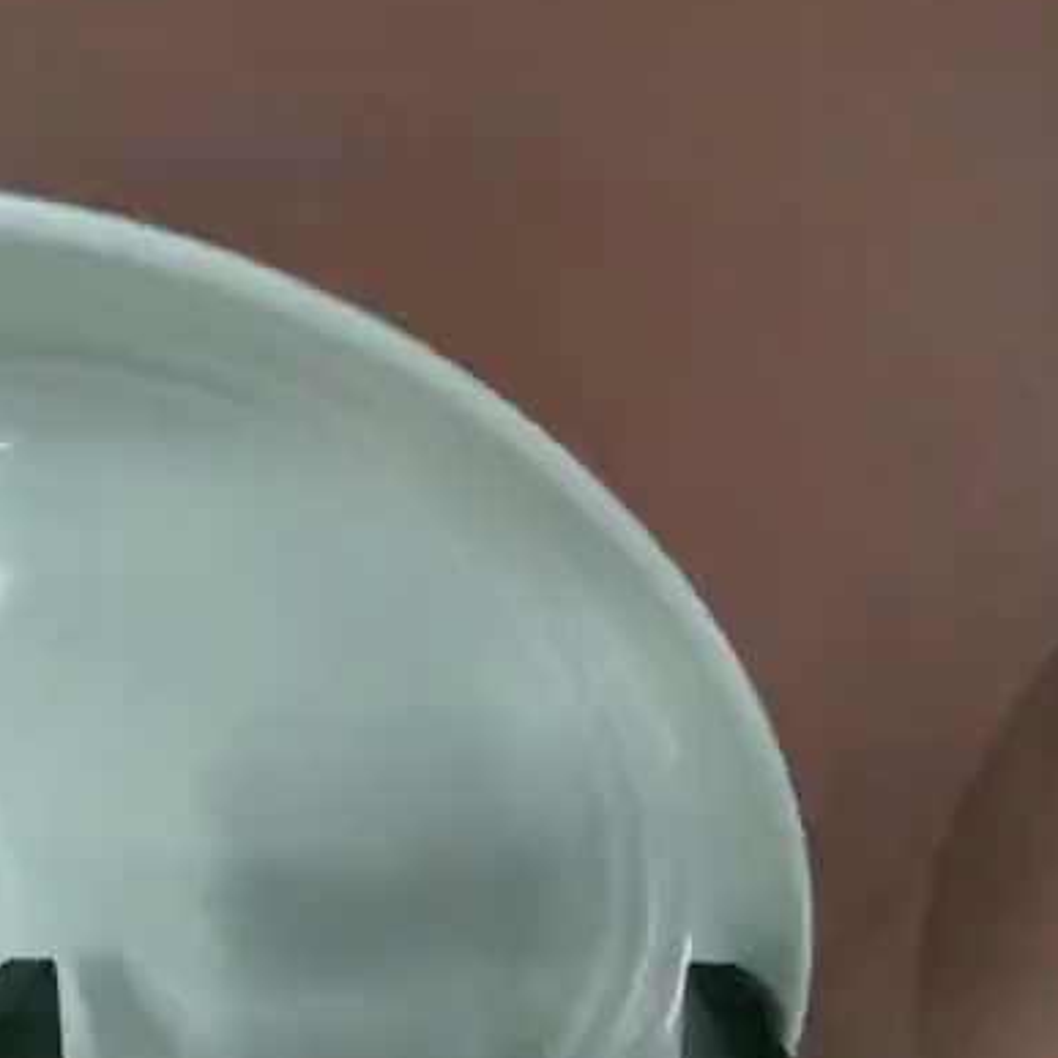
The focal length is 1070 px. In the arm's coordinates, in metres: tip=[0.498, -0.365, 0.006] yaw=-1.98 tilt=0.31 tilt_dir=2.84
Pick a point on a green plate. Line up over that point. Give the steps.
Green plate: at (239, 589)
Spot straight below the gripper: (377, 976)
Gap right in the image ≈ -0.016 m
Gap up in the image ≈ 0.060 m
Image right, in the arm's axes = (cos(yaw), sin(yaw)) = (cos(-1.98), sin(-1.98)) = (-0.398, -0.917)
Image up, in the arm's axes = (-sin(yaw), cos(yaw)) = (0.917, -0.398)
Move = gap right × image right + gap up × image up = -0.016 × (-0.398, -0.917) + 0.060 × (0.917, -0.398) = (0.061, -0.009) m
Goal = tip + move = (0.498, -0.365) + (0.061, -0.009) = (0.559, -0.374) m
Length of the move = √(0.061² + (-0.009)²) = 0.062 m
Lined up already (within 0.02 m)? 0.062 ≥ 0.02, so no
